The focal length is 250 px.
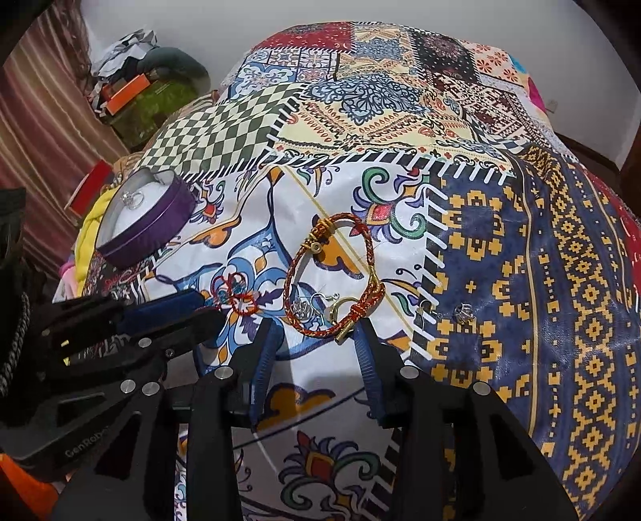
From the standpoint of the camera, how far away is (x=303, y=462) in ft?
0.287

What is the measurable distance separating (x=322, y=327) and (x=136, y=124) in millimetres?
1667

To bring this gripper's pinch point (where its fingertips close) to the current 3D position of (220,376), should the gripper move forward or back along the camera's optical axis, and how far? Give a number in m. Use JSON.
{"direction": "back", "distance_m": 0.055}

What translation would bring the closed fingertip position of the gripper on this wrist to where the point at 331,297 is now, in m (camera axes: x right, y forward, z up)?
(0.009, 0.003, 0.019)

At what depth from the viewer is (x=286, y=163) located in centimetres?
15.7

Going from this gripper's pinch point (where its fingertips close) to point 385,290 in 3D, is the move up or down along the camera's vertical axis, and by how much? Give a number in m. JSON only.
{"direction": "up", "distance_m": 0.023}

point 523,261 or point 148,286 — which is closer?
point 523,261

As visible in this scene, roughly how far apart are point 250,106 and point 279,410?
0.252 meters

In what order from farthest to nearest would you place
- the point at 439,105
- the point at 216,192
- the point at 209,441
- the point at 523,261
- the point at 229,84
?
the point at 229,84 > the point at 439,105 > the point at 216,192 > the point at 523,261 > the point at 209,441

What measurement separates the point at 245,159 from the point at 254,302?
11.3 cm

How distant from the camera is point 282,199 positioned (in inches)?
5.81

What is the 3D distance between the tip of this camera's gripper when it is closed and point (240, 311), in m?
0.044

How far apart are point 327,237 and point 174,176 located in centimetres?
13.6

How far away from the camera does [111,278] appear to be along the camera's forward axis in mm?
174

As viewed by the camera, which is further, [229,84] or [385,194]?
[229,84]

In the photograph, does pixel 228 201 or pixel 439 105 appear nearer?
pixel 228 201

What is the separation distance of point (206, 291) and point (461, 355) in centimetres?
15.2

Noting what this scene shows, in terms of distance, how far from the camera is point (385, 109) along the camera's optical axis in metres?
0.184

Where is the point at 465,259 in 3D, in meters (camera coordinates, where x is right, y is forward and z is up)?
(0.082, 0.115, 0.003)

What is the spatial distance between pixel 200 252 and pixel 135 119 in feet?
5.048

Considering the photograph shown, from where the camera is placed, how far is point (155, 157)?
9.50 inches

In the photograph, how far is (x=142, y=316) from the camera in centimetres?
11.6

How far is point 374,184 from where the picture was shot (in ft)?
0.439

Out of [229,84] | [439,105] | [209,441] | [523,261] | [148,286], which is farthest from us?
[229,84]

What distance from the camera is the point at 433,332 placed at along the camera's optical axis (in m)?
0.112

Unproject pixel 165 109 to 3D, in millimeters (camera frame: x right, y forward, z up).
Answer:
(-877, 1062, 928)

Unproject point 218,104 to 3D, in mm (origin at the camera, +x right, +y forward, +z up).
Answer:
(-193, 401, 327)
